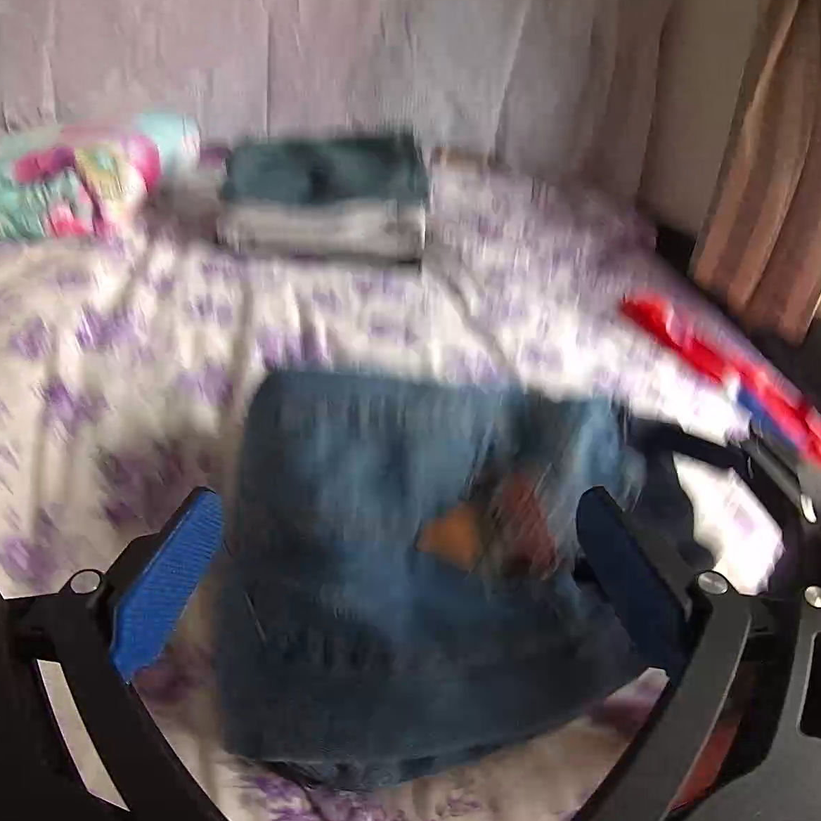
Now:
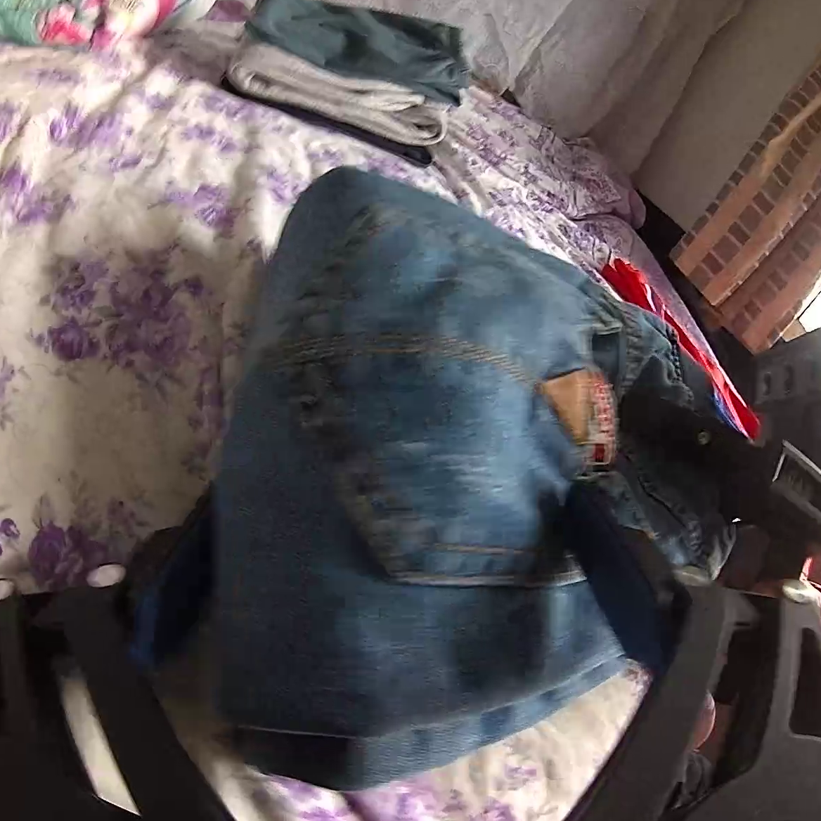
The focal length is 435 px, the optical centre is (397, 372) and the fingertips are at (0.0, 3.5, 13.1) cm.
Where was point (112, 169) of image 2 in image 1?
[133, 367]
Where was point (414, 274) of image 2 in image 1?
[312, 453]
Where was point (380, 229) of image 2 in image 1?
[287, 426]
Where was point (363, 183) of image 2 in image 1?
[282, 384]
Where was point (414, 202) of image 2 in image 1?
[322, 387]
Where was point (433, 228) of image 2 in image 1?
[329, 413]
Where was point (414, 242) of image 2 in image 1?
[314, 425]
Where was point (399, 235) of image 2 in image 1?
[304, 426]
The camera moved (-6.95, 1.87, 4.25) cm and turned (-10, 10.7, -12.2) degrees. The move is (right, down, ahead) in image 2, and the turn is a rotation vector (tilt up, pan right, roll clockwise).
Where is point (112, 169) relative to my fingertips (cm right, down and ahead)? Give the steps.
In image 1: (133, 367)
Lens distortion: too large to triangulate
Depth by eye ≈ 17.7 cm
Right of the camera ≈ -15.3 cm
Down from the camera ≈ -10.9 cm
From the fingertips = (right, down, depth) − fingertips = (-15.3, -10.9, 17.7) − (0.0, 3.5, 13.1) = (-15.3, -14.4, 4.6) cm
Would the fingertips close on that exact spot? no
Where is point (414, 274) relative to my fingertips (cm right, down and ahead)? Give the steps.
In image 1: (312, 453)
Lens distortion: small
Without the rotation = (312, 453) rotated by (10, -10.7, 12.2) degrees = (218, 349)
Shift in x = 218 − 414 = -196 px
Pixels from centre = 218 − 397 = -179 px
Depth = (focal length × move right − pixels from centre × move ahead) ÷ shift = (435 × (-6.95) − (-179) × 4.25) ÷ (-196) = (-3023.25 − (-760.75)) ÷ (-196) = -2262.5 ÷ (-196) = 11.5 cm
Right of the camera = (x − centre x) × depth ÷ focal length = (414 − 397) × 11.5 ÷ 435 = 0.4 cm
Down from the camera = (y − centre y) × depth ÷ focal length = (274 − 372) × 11.5 ÷ 435 = -2.6 cm
From the fingertips = (right, down, depth) − fingertips = (0.4, -2.6, 11.5) − (0.0, 3.5, 13.1) = (0.4, -6.1, -1.6) cm
Would the fingertips close on that exact spot? no
